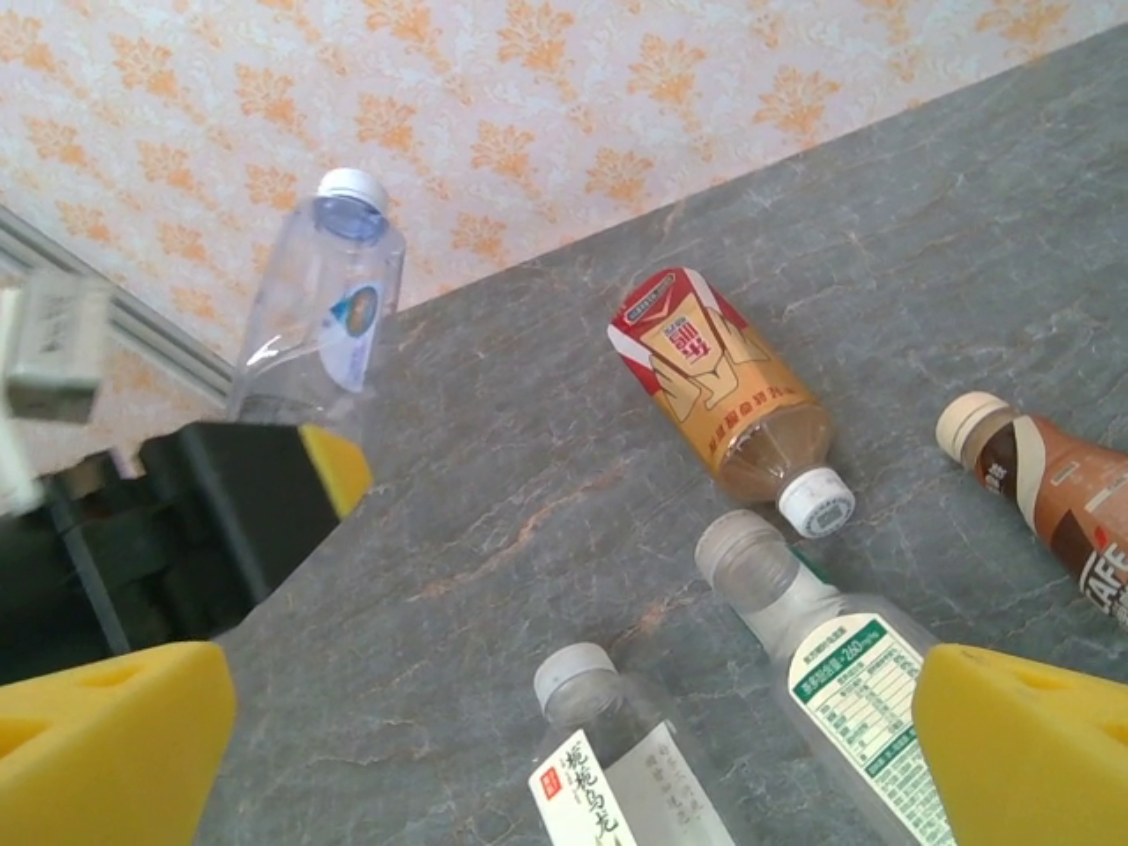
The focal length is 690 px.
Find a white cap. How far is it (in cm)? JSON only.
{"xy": [816, 503], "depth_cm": 30.3}
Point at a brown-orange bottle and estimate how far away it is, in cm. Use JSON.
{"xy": [1067, 483], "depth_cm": 25.4}
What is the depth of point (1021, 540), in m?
0.293
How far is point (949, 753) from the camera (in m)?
0.087
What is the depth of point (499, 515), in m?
0.466
